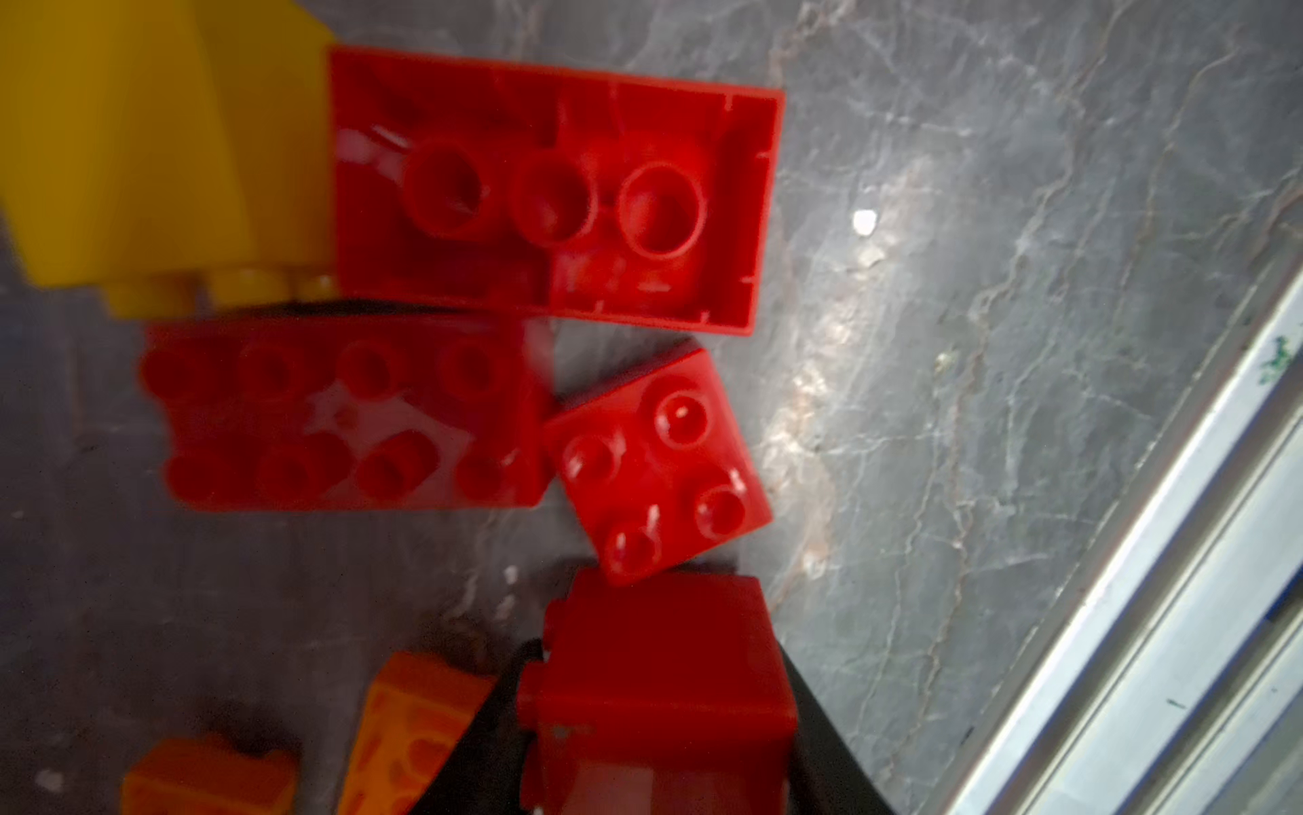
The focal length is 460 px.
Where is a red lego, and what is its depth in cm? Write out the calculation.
Pixel: (536, 191)
Endpoints: (336, 170), (766, 214)
Size in pixels = √((766 - 336)² + (214 - 170)²) = 432 px
Physical size ≈ 6.3 cm
Depth = focal length · physical size / size in pixels = 460 · 6.3 / 432 = 6.7 cm
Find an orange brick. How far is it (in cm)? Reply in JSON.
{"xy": [192, 776], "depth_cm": 10.3}
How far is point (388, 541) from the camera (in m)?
0.10
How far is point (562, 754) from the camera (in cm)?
7.1
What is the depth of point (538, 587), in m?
0.10
